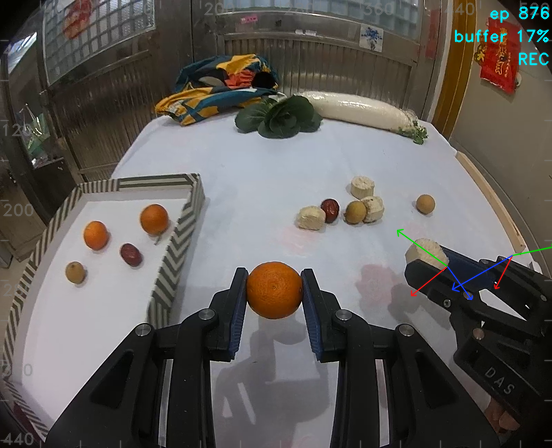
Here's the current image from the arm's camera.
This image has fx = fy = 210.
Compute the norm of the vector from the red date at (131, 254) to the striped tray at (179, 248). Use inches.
2.2 inches.
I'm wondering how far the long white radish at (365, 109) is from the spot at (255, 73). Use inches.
11.5 inches.
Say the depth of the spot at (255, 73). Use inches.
17.6 inches.
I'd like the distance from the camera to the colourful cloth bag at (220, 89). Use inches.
16.3 inches.
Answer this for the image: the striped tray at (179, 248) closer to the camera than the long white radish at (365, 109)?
Yes.
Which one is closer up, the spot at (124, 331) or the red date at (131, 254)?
The spot at (124, 331).
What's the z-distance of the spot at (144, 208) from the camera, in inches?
7.5 inches.
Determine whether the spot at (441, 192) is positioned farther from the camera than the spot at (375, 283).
Yes.
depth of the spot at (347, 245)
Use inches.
8.2 inches.
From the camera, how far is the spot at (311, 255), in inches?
7.9 inches.
